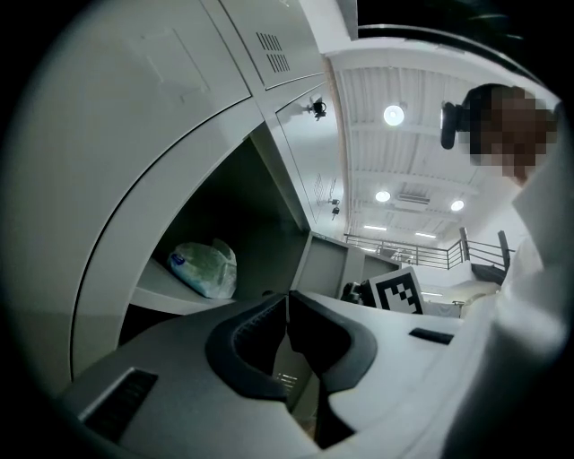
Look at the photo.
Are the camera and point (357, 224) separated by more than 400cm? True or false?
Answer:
True.
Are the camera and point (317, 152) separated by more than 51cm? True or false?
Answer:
False.
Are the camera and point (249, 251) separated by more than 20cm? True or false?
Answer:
True.
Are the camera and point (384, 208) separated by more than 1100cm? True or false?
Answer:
False.
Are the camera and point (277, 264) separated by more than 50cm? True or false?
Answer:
False.
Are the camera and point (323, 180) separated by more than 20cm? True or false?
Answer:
True.
